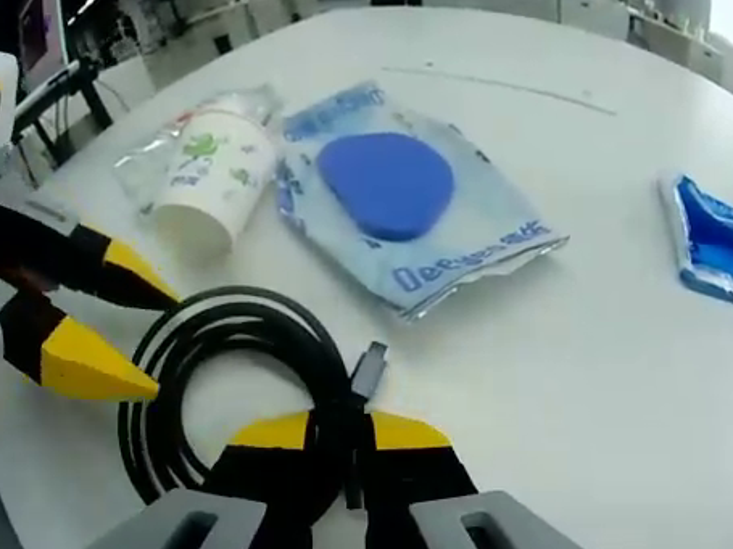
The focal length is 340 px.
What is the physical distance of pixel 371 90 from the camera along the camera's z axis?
0.258 metres

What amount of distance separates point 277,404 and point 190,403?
46mm

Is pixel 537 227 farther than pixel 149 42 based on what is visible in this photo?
No

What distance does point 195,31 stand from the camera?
3402 mm

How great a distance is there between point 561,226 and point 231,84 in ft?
1.578

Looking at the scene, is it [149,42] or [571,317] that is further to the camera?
[149,42]

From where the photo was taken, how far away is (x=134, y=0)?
266.1 centimetres

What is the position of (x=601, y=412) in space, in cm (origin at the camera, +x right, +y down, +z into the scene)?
(10.2, 5.9, 11.1)

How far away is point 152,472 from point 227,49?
478.4 cm

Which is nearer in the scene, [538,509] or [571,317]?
[538,509]

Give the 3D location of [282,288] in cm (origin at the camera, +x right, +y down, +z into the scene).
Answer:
(-4.3, 0.8, 17.3)

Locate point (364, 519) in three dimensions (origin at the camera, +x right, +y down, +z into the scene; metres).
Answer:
(0.002, 0.091, 0.103)

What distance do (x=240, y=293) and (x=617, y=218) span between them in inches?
9.21

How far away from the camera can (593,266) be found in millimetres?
157

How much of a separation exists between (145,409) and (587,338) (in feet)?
0.694

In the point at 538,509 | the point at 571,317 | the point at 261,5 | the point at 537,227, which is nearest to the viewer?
the point at 538,509

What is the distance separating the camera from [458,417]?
12.3 cm

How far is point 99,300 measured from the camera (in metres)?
0.183

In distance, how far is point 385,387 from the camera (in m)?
0.135

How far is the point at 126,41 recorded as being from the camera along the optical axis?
2.951m

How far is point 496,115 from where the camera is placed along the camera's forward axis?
26.6 cm

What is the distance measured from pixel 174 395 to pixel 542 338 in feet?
0.556

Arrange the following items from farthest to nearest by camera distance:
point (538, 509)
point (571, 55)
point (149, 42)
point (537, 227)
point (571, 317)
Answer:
point (149, 42), point (571, 55), point (537, 227), point (571, 317), point (538, 509)
